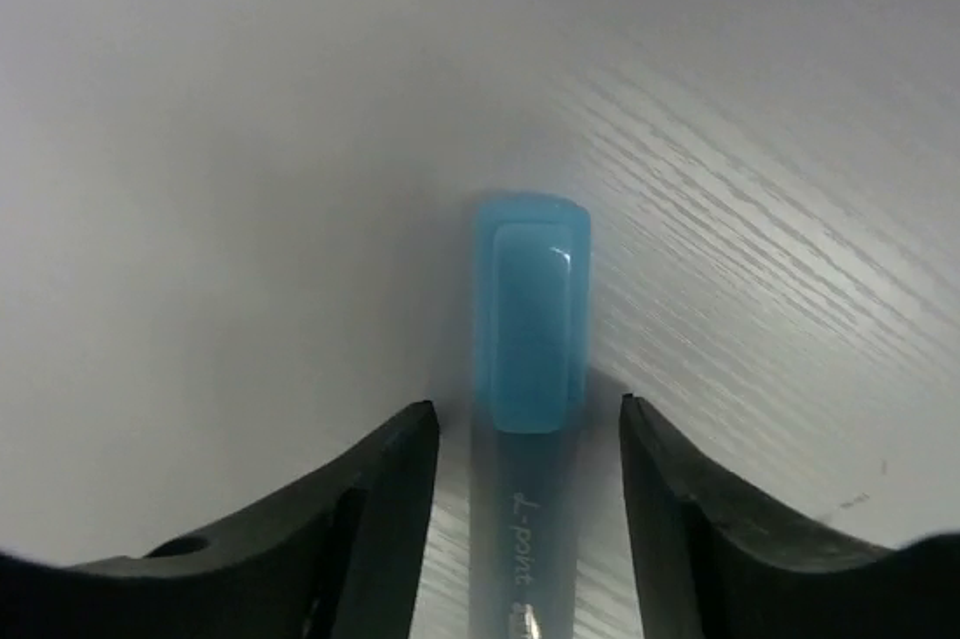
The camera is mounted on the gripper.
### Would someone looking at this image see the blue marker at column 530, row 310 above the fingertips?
Yes.

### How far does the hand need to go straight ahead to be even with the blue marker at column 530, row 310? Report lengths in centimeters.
0.8 cm.

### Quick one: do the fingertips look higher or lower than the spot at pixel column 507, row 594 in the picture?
Higher.

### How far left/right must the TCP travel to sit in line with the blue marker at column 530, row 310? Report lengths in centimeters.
0.1 cm to the right.

